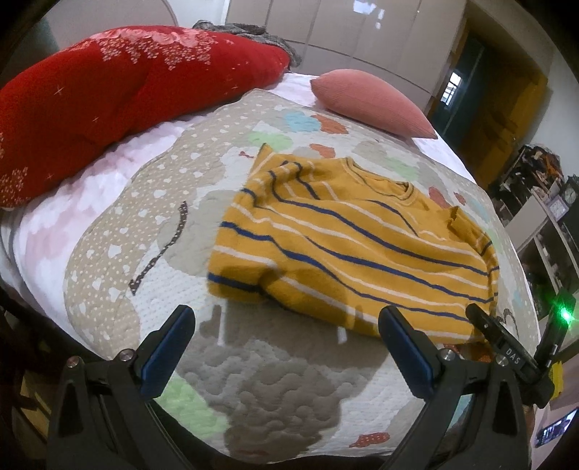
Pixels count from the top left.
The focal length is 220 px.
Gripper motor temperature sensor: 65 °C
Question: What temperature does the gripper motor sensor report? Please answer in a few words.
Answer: 65 °C

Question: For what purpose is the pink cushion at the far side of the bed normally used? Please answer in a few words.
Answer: Supporting the head while resting

Question: Tell me the distance from the camera to the small yellow shirt near (344, 246). Use inches. Number only.
Answer: 8.0

Question: I want to know how far the patterned quilt near (152, 216) is from the camera. Use inches. Number only.
Answer: 8.4

Question: If I'm looking through this camera, how far away is the spot at (287, 334)? Use inches. Number only.
Answer: 6.6

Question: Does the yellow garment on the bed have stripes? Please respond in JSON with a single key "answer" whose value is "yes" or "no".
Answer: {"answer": "yes"}

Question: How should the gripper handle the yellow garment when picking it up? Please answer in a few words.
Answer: Pinch the fabric gently and lift slowly

Question: Tell me if the pink cushion near (368, 102) is beyond 47 inches from the camera.
Answer: no

